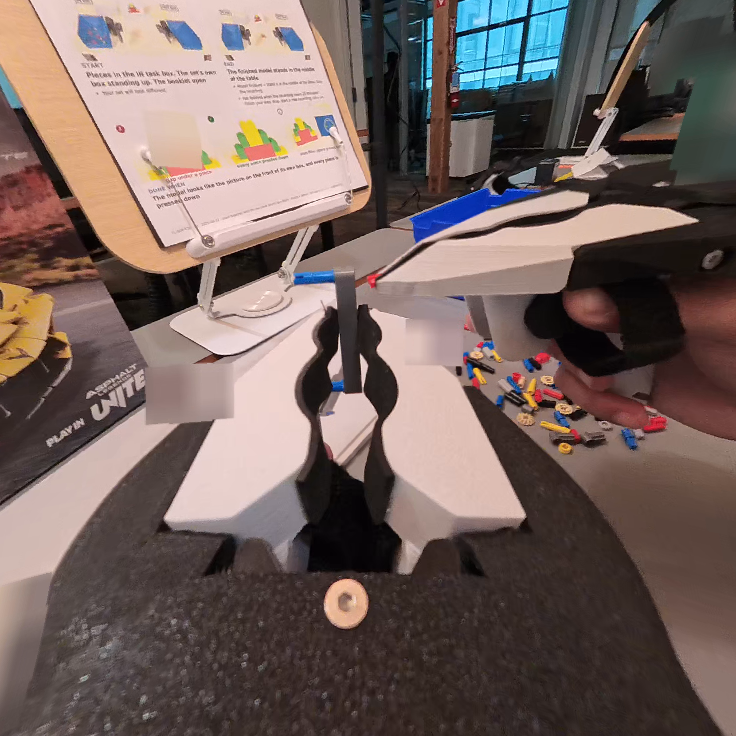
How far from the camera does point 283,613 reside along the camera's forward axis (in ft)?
0.162

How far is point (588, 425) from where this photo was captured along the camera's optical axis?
29.2 centimetres

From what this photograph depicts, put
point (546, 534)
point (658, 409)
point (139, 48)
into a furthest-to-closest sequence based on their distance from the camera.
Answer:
point (139, 48)
point (658, 409)
point (546, 534)

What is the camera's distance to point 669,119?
256.3cm

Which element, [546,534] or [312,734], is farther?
[546,534]

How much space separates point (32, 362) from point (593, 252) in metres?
0.362

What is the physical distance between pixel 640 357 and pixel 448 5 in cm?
488.5

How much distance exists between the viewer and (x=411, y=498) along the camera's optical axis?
0.229 feet

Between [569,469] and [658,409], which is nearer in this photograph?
[658,409]

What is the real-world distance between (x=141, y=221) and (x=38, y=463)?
0.718 feet

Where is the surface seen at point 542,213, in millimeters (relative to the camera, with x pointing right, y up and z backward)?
(71, 63, -147)

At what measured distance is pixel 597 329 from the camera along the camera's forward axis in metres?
0.136

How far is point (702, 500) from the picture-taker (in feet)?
0.774

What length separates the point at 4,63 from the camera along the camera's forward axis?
0.246 metres

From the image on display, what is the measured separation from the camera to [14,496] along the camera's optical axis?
267 millimetres

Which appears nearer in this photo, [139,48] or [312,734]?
[312,734]

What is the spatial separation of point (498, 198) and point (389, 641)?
0.641 meters

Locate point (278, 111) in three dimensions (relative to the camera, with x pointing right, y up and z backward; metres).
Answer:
(-0.103, 0.293, -0.391)

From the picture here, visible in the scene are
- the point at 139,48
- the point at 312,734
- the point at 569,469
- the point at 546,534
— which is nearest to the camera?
the point at 312,734

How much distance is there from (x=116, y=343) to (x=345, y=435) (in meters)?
0.226

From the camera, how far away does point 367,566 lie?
0.216 m

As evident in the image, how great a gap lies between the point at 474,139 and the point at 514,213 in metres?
5.615

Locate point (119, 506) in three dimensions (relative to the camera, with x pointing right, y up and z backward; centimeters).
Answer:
(-4.6, -2.5, -6.5)
